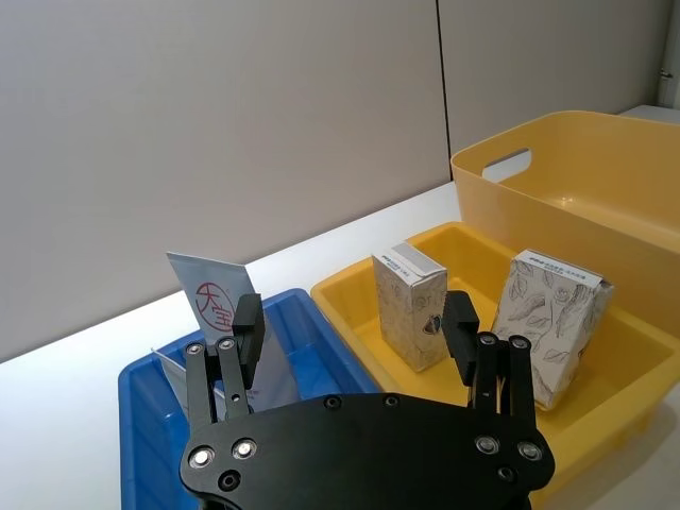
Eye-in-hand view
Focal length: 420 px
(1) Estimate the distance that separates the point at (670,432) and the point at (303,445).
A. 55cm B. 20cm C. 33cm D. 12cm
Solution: C
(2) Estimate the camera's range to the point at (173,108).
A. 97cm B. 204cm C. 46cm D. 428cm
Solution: C
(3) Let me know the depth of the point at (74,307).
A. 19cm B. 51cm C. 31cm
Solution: B
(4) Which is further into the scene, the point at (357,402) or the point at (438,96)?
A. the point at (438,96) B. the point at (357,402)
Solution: A
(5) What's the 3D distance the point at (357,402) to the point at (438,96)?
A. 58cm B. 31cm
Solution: A
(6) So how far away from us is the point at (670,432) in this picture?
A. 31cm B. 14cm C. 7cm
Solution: A
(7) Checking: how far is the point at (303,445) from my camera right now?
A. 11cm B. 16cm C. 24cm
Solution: A
